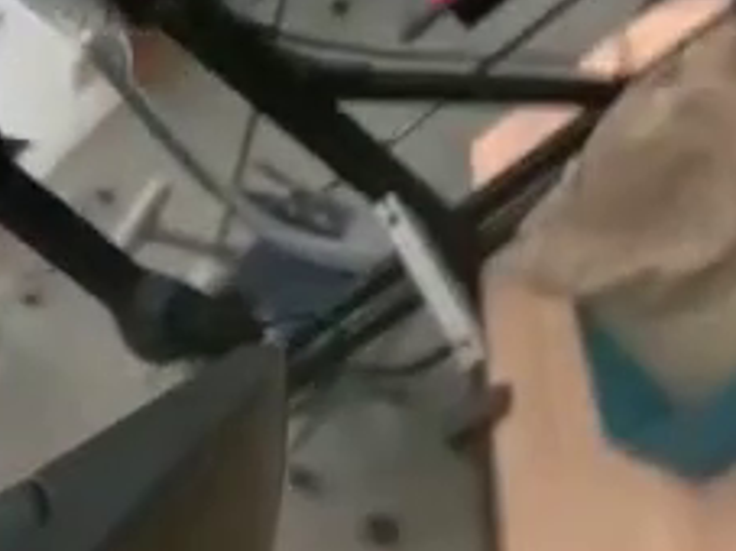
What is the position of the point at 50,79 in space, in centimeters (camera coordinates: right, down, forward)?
(-161.0, -101.2, 548.0)

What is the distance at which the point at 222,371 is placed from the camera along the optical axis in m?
0.097

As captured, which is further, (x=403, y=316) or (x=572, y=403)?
(x=403, y=316)

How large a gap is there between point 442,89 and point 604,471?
32.1cm

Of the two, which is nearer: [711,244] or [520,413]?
[711,244]

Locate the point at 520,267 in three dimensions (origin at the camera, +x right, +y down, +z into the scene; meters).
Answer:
(0.093, -0.005, 0.630)

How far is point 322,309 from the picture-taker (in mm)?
1026

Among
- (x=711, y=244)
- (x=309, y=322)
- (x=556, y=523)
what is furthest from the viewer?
(x=309, y=322)

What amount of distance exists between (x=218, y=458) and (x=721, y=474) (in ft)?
1.854

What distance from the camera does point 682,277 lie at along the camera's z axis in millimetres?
571

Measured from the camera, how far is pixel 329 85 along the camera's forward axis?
0.805m

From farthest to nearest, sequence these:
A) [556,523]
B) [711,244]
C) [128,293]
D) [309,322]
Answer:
1. [309,322]
2. [128,293]
3. [556,523]
4. [711,244]

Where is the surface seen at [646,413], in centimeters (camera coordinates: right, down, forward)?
(16.3, 7.9, 60.2)

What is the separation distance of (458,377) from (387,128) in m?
0.209

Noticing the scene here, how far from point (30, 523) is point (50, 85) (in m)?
5.734

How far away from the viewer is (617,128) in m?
0.602

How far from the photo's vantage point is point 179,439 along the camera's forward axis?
8.2 cm

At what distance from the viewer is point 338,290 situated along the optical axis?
102.5cm

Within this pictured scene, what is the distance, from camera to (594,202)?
615 mm

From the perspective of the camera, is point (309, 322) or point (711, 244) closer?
point (711, 244)

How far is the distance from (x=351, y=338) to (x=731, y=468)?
1.476ft

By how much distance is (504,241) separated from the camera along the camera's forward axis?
89.8 centimetres

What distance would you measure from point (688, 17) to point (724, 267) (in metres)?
0.386
